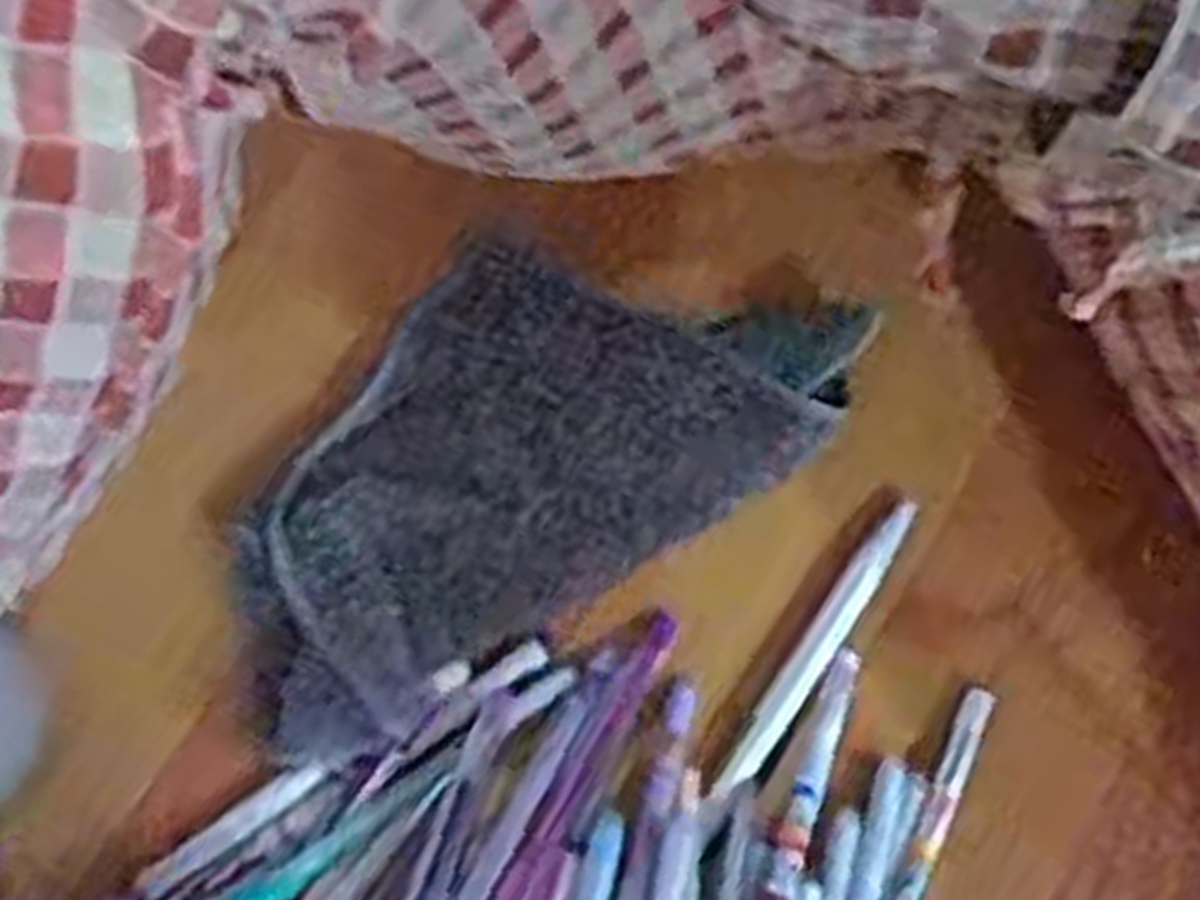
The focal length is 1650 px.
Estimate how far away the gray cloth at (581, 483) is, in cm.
51.5
